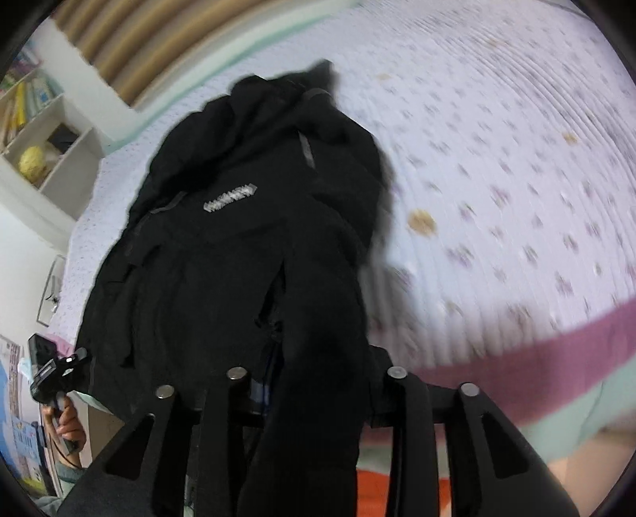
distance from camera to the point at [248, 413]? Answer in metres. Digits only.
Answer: 0.065
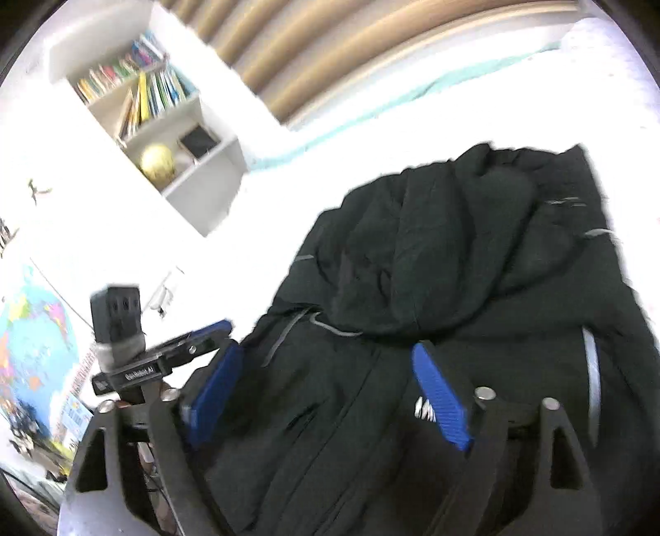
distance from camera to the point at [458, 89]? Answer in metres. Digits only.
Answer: 0.521
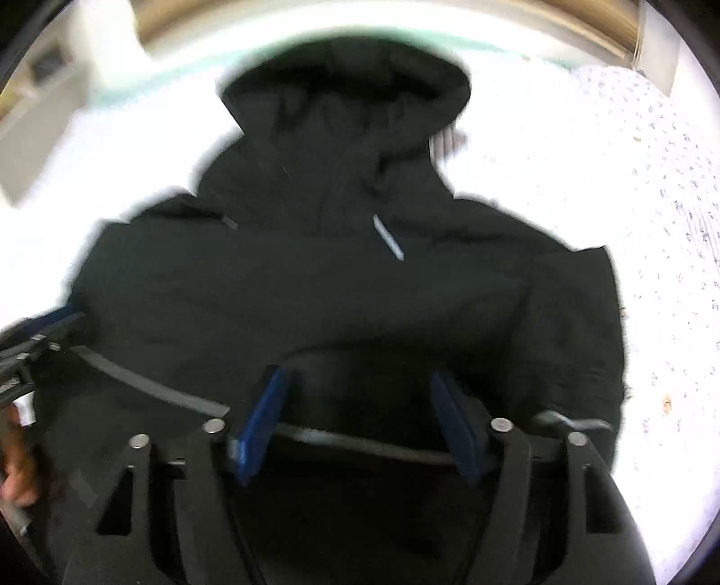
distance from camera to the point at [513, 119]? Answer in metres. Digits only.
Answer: 0.255
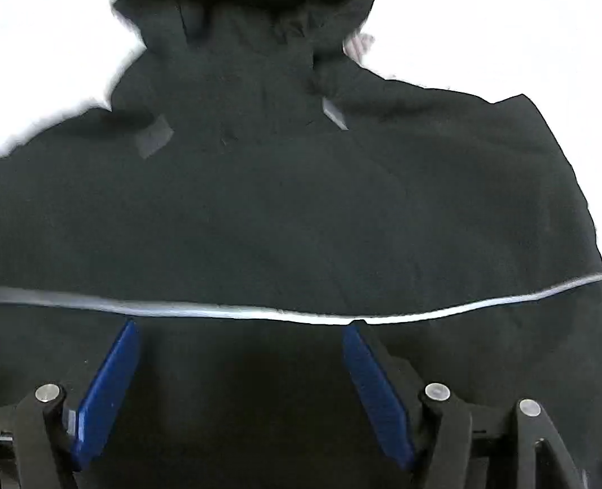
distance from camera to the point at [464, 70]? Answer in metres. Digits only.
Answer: 0.288
